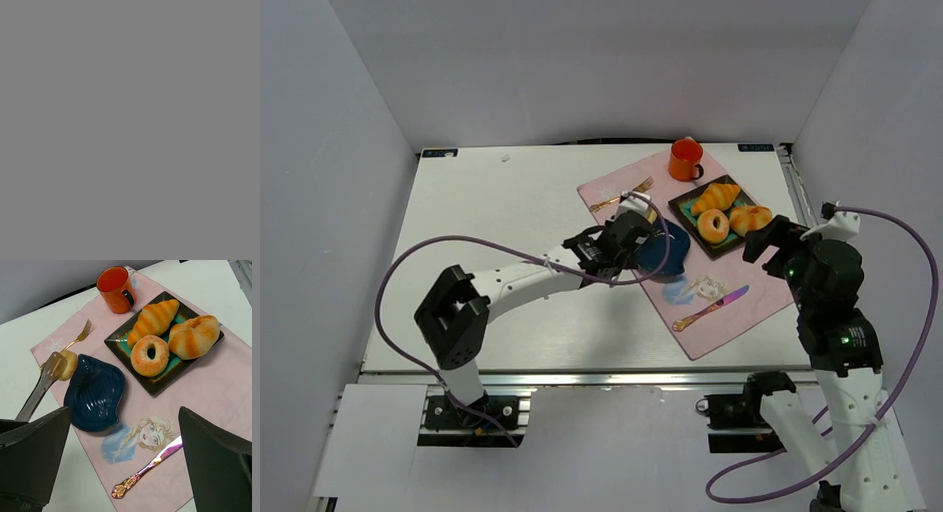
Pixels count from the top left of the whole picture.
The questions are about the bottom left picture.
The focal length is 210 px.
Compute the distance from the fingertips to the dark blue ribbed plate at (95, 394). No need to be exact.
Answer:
I'd put it at 0.34 metres.
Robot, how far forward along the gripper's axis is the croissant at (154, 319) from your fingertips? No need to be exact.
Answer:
Estimated 0.34 metres.
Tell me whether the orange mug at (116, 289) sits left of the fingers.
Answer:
yes
